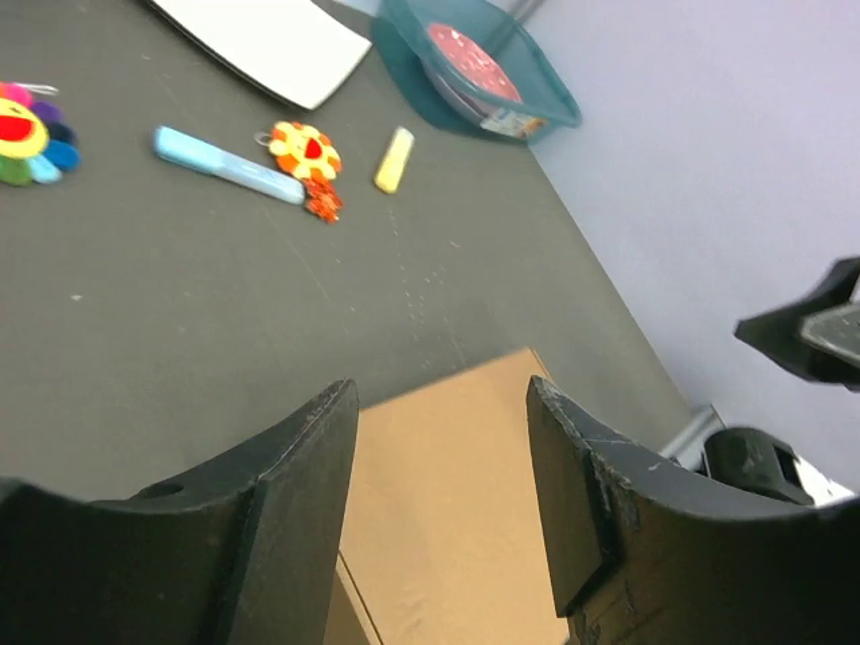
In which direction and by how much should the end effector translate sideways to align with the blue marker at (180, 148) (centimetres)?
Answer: Maybe 19.5cm to the left.
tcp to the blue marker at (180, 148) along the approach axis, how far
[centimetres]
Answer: Around 26.7cm forward.
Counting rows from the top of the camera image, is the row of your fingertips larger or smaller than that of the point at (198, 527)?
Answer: The row number is smaller for the fingertips.
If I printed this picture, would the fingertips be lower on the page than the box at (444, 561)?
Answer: Nope.
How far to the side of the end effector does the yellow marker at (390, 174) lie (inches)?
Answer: That's 2.1in to the left.
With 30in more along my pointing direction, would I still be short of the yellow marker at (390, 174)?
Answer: nope
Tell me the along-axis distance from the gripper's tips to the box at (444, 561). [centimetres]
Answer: Something like 0.8cm.
